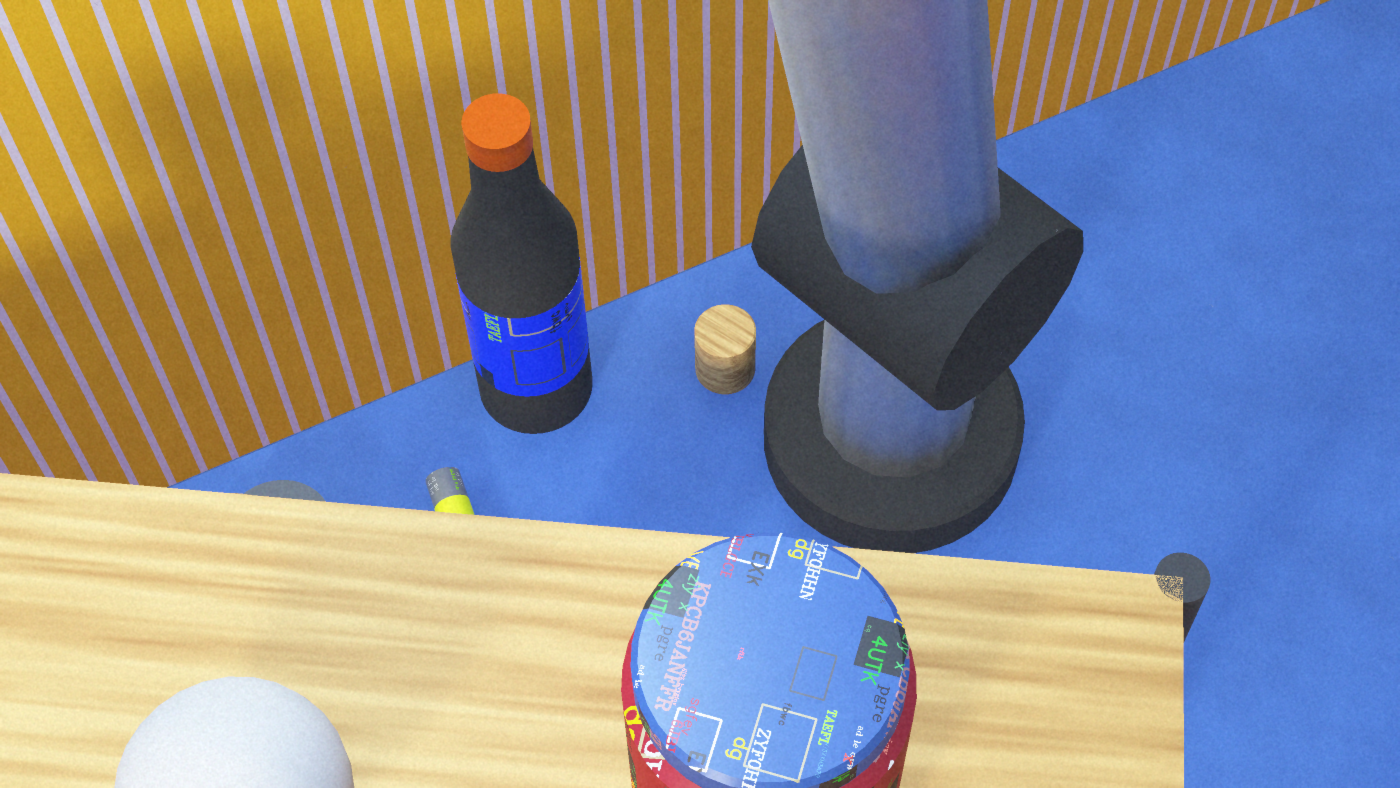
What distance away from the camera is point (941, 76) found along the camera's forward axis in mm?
771

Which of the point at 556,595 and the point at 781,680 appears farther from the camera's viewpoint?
the point at 556,595

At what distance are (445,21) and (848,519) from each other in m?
0.572

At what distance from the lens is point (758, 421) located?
1.147 metres

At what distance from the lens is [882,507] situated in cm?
108.3

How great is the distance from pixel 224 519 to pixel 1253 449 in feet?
1.913

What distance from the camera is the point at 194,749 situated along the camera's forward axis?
65.0 centimetres

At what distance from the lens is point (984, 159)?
85.9 cm

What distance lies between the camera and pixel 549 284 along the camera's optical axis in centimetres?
102.9

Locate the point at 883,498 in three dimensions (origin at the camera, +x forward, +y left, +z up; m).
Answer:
(1.085, -0.091, -0.052)

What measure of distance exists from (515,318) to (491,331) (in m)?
0.021

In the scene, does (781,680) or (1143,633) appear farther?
(1143,633)

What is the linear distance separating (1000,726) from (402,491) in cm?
47.8

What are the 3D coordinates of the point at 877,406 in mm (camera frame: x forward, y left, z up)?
(1034, -83, -6)

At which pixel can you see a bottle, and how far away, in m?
(519, 277), 1.019 m

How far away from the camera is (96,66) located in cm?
137.4

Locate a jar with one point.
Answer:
(768, 672)

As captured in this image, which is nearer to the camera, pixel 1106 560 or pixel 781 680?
pixel 781 680

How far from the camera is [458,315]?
1.797 metres
